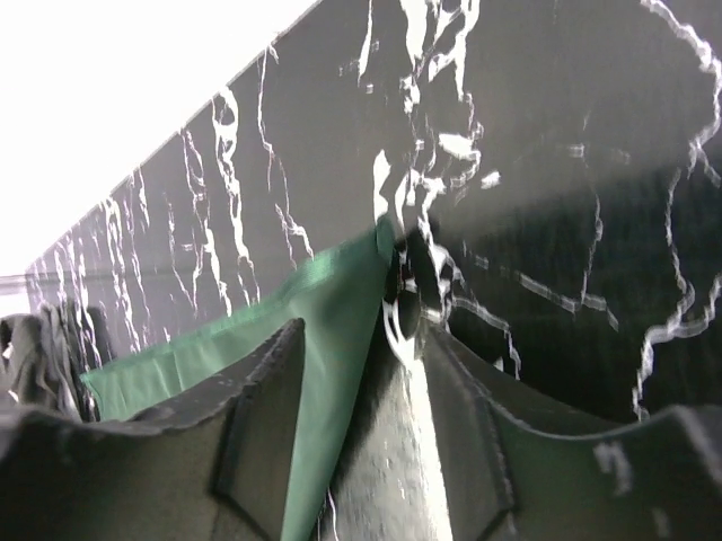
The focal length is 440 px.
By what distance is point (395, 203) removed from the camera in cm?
15.9

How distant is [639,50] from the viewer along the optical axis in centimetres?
10.2

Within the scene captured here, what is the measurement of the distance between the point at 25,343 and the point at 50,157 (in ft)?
1.081

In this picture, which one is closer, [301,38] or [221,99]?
[301,38]

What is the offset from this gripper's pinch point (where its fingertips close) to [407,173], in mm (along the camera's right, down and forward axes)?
(16, -55, 4)

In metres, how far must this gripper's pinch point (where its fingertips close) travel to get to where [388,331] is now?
0.021

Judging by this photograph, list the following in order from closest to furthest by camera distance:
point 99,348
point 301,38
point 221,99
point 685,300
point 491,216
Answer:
point 685,300 → point 491,216 → point 301,38 → point 221,99 → point 99,348

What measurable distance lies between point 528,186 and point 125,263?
350mm

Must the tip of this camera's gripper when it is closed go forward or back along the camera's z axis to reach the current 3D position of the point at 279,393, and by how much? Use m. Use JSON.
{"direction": "back", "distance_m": 0.041}

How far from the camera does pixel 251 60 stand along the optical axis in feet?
0.696

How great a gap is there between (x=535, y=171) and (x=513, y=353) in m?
0.053

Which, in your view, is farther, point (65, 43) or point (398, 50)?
point (65, 43)

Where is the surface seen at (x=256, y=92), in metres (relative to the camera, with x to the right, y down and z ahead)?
(-0.052, -0.088, 0.212)

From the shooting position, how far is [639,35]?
0.334 ft

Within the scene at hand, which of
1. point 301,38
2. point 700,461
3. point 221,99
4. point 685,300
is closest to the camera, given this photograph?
point 700,461

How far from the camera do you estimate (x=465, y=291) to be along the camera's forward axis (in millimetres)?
142

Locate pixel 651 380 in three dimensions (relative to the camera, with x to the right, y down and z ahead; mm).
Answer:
(70, 26, 107)

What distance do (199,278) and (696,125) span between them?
0.255 m

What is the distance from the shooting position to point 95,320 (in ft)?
1.500

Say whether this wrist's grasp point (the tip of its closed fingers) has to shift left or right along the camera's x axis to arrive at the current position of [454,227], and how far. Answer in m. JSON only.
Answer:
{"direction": "right", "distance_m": 0.030}

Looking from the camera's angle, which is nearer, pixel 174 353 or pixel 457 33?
pixel 457 33

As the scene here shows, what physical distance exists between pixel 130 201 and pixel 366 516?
296mm

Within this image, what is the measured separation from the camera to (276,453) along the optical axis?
0.106 metres

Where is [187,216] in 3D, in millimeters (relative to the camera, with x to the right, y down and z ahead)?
(-113, -37, 279)

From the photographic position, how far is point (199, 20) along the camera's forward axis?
0.624 feet

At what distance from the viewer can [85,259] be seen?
46.2cm
